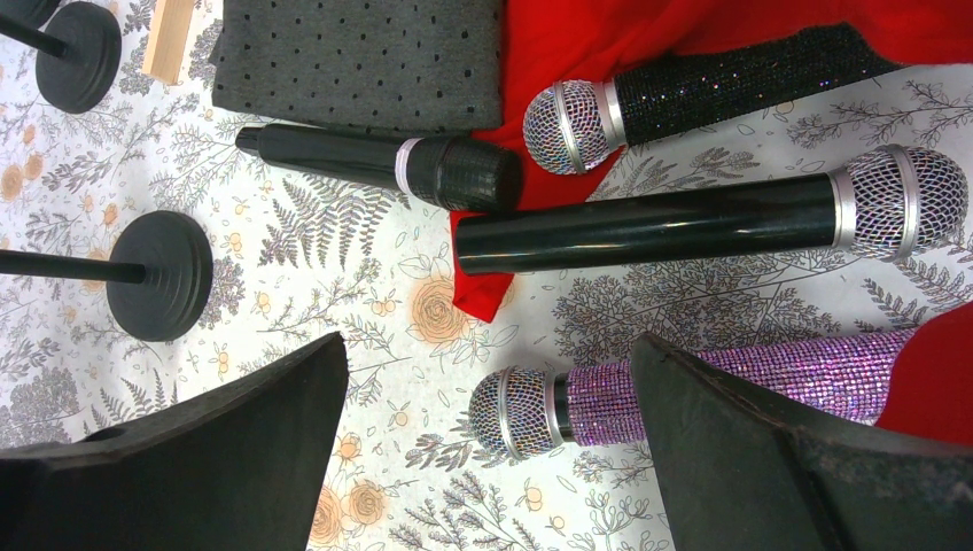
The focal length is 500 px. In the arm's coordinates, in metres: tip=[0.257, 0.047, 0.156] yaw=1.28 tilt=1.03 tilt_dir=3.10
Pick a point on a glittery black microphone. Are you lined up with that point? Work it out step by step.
Glittery black microphone: at (684, 92)
Going straight down, the gripper lands at: (590, 337)
Error right in the image ≈ 0.058 m
Error up in the image ≈ 0.120 m
Image right, in the arm's axes = (cos(yaw), sin(yaw)) = (cos(1.28), sin(1.28)) = (0.287, 0.958)
Image up, in the arm's axes = (-sin(yaw), cos(yaw)) = (-0.958, 0.287)
Move = error right * image right + error up * image up = 0.058 * (0.287, 0.958) + 0.120 * (-0.958, 0.287) = (-0.098, 0.090) m
Goal = tip + move = (0.257, 0.047) + (-0.098, 0.090) = (0.159, 0.137) m
Length of the move = sqrt((-0.098)^2 + 0.090^2) = 0.133 m
Lined up (within 0.02 m)? 0.133 >= 0.02, so no
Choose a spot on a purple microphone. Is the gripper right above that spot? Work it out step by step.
Purple microphone: at (538, 410)
Going straight down, the gripper lands at: (590, 337)
Error right in the image ≈ -0.017 m
Error up in the image ≈ -0.036 m
Image right, in the arm's axes = (cos(yaw), sin(yaw)) = (cos(1.28), sin(1.28)) = (0.287, 0.958)
Image up, in the arm's axes = (-sin(yaw), cos(yaw)) = (-0.958, 0.287)
Move = error right * image right + error up * image up = -0.017 * (0.287, 0.958) + (-0.036) * (-0.958, 0.287) = (0.030, -0.027) m
Goal = tip + move = (0.257, 0.047) + (0.030, -0.027) = (0.287, 0.020) m
Length of the move = sqrt(0.030^2 + (-0.027)^2) = 0.040 m
Lined up (within 0.02 m)? 0.040 >= 0.02, so no
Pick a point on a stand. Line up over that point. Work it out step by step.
Stand: at (156, 270)
Going straight down, the gripper lands at: (590, 337)
Error right in the image ≈ -0.350 m
Error up in the image ≈ 0.053 m
Image right, in the arm's axes = (cos(yaw), sin(yaw)) = (cos(1.28), sin(1.28)) = (0.287, 0.958)
Image up, in the arm's axes = (-sin(yaw), cos(yaw)) = (-0.958, 0.287)
Move = error right * image right + error up * image up = -0.350 * (0.287, 0.958) + 0.053 * (-0.958, 0.287) = (-0.151, -0.320) m
Goal = tip + move = (0.257, 0.047) + (-0.151, -0.320) = (0.106, -0.273) m
Length of the move = sqrt((-0.151)^2 + (-0.320)^2) = 0.354 m
Already lined up (within 0.02 m)? 0.354 >= 0.02, so no
